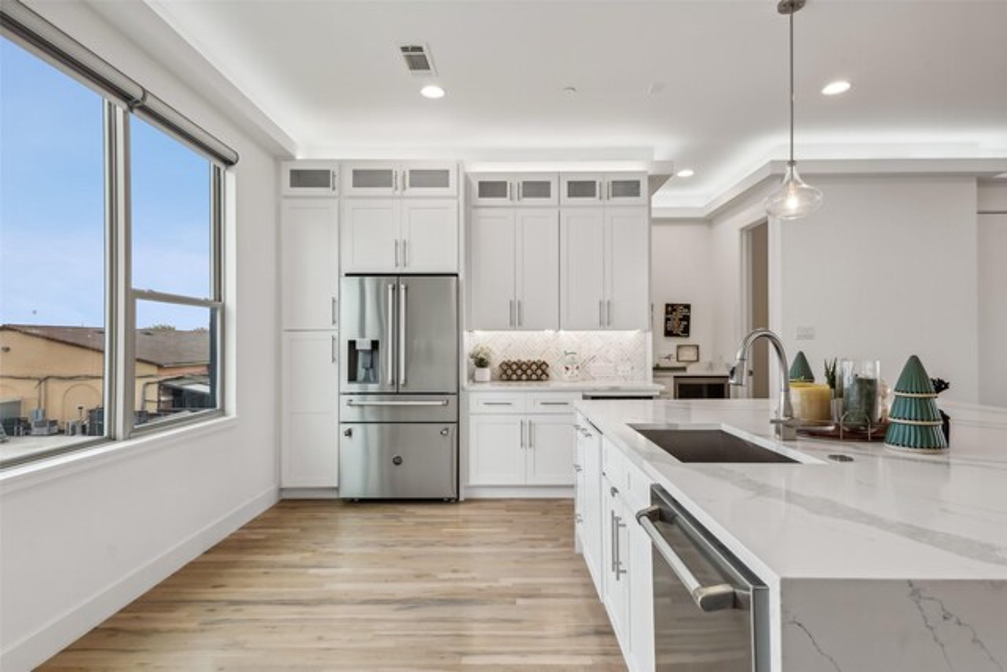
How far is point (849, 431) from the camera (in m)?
1.708
